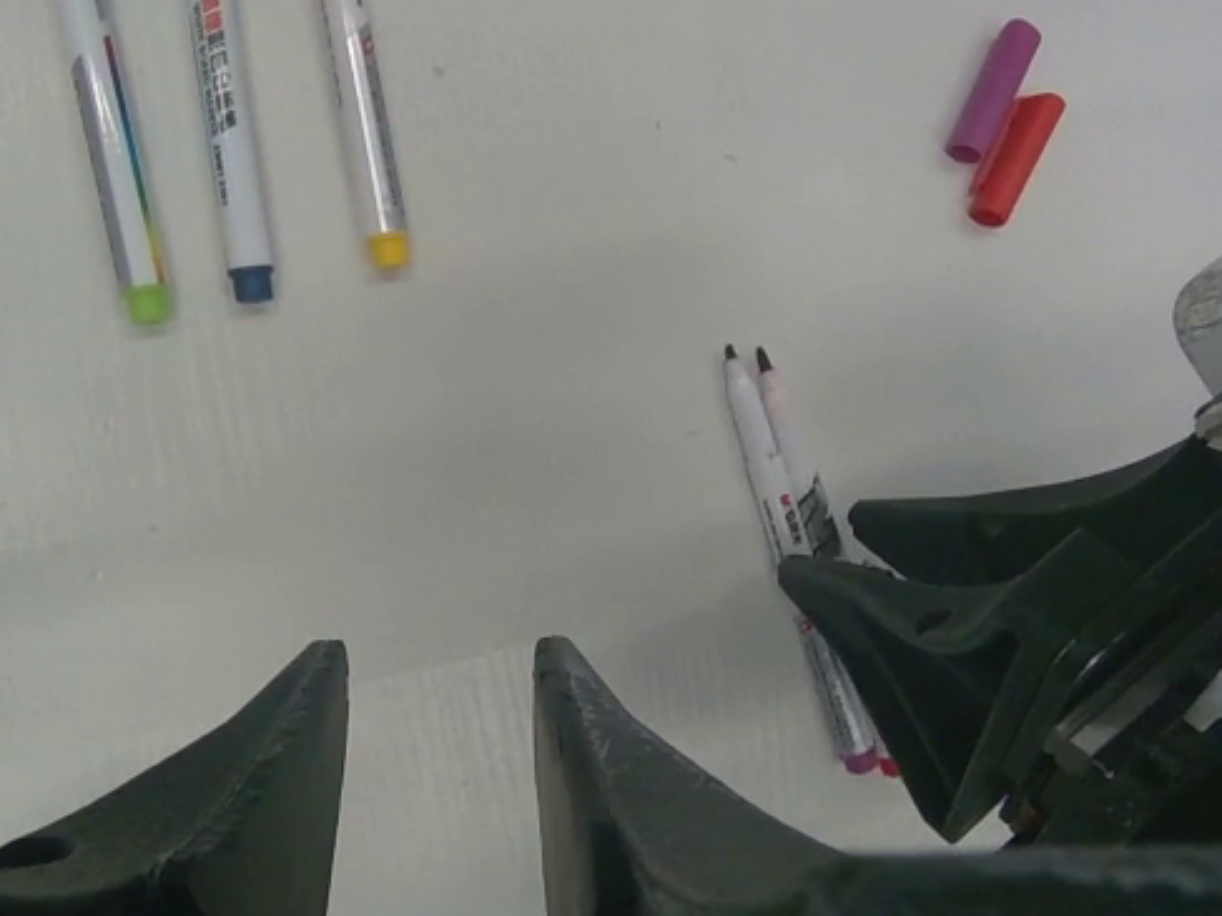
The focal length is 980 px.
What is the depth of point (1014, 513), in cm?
21.7
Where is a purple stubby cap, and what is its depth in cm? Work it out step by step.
Pixel: (1009, 58)
Opposite edges: (962, 163), (1026, 23)
Apparent size = √((1026 - 962)² + (163 - 23)²) = 154 px
True size ≈ 4.4 cm
Depth = focal length × true size / apparent size = 980 × 4.4 / 154 = 28.0 cm
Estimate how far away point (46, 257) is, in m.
0.218
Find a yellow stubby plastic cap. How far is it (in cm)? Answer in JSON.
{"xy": [390, 247], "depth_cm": 23.3}
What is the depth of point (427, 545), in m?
0.249
